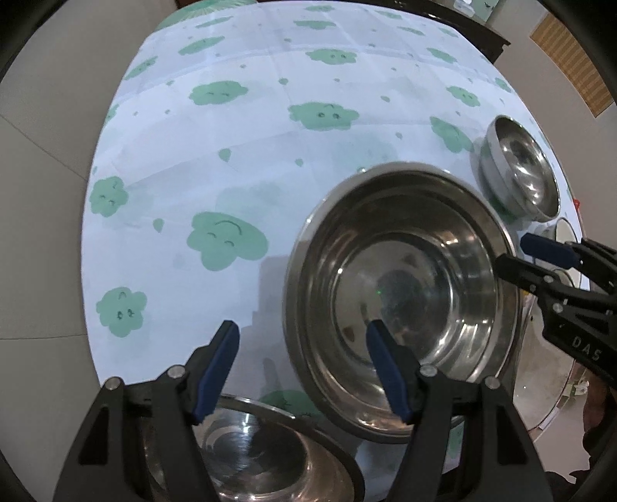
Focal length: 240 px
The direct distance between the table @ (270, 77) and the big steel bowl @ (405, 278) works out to 256mm.
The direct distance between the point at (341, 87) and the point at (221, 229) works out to 203mm.
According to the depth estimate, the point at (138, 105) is 198mm from the camera.
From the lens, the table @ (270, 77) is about 206mm away.
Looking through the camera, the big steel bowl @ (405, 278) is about 177mm away.
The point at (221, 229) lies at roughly 180mm from the camera.
